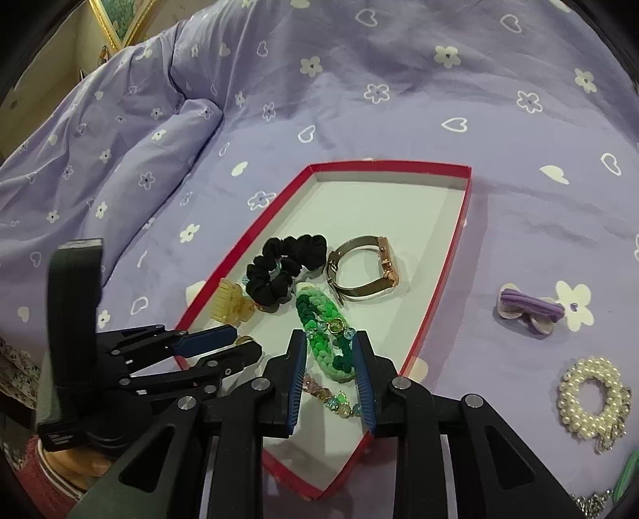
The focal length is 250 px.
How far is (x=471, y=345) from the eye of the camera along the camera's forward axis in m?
0.132

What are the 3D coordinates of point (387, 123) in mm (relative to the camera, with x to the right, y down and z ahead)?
(89, -212, 292)

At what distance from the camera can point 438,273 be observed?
17.3 centimetres

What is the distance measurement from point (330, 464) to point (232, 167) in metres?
0.487

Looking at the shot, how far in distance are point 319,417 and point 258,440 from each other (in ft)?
0.317

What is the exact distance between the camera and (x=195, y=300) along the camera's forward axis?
0.762ft

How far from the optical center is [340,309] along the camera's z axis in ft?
0.616

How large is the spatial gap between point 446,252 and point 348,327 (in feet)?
0.323

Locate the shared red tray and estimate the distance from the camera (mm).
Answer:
[399,319], 164 mm

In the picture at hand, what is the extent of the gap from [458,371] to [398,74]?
0.403 m

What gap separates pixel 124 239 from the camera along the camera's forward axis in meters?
0.438

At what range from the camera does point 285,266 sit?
0.214 m

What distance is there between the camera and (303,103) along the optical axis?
14.57 inches

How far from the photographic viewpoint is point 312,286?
0.669ft

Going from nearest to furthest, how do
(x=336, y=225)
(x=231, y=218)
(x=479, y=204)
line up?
(x=479, y=204), (x=336, y=225), (x=231, y=218)

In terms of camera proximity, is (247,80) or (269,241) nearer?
(269,241)

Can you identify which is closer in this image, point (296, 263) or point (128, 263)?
point (296, 263)

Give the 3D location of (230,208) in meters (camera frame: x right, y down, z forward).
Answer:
(-0.144, -0.099, 0.347)
